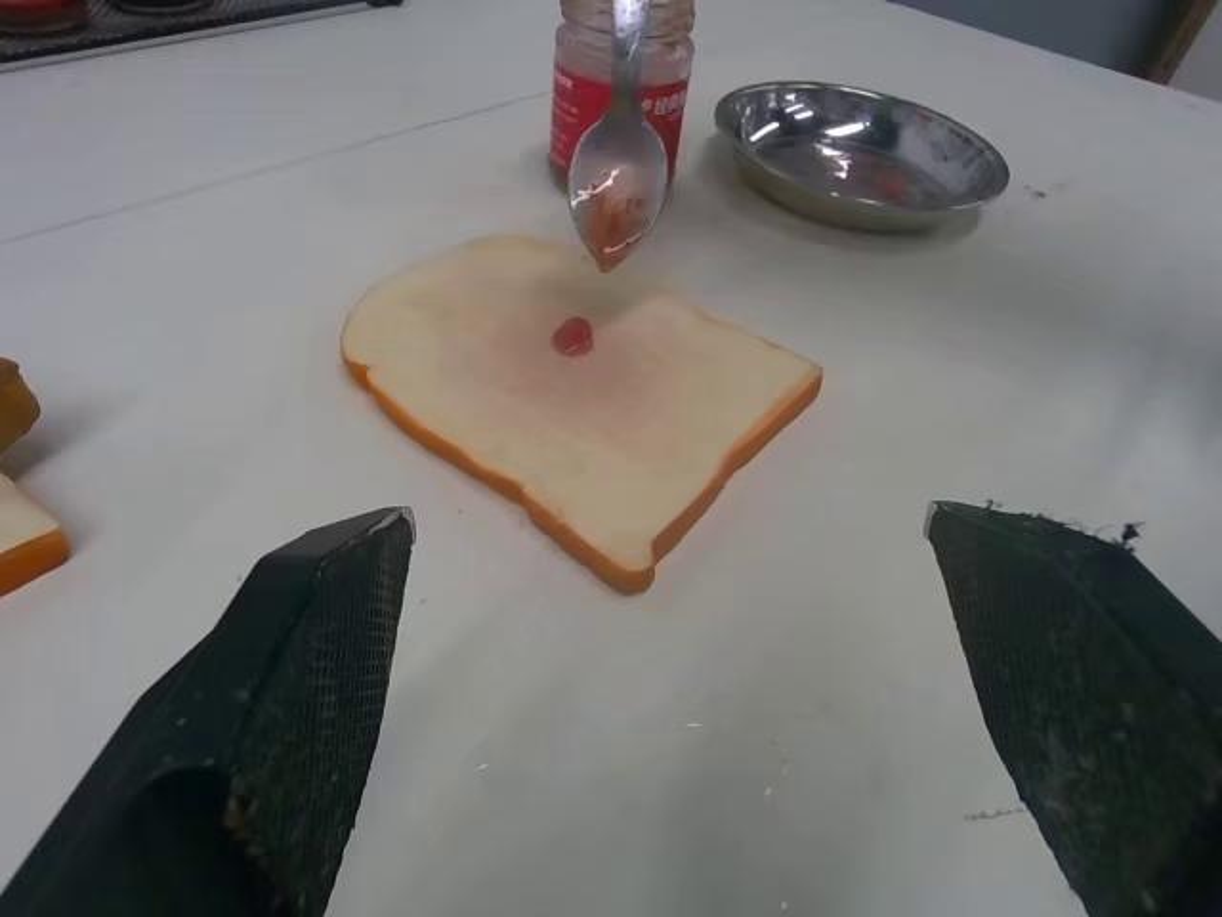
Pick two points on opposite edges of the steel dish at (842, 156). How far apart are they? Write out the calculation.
True size ≈ 13.1 cm
Opposite edges: (720, 133), (1005, 187)
Size in the image = sqrt((1005 - 720)^2 + (187 - 133)^2) = 290 px
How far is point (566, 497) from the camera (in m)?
0.198
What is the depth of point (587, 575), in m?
0.193
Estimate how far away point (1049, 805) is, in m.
0.076
